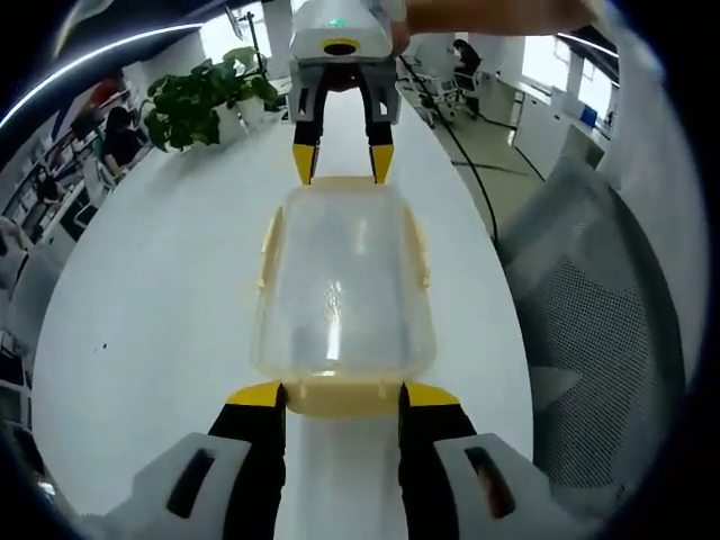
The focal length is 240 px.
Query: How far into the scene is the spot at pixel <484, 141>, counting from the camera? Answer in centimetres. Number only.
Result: 213.7
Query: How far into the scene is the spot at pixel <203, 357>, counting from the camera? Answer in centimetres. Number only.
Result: 21.5
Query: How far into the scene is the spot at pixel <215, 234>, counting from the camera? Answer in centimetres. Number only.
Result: 32.2
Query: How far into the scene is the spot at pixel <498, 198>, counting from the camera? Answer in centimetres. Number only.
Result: 156.5
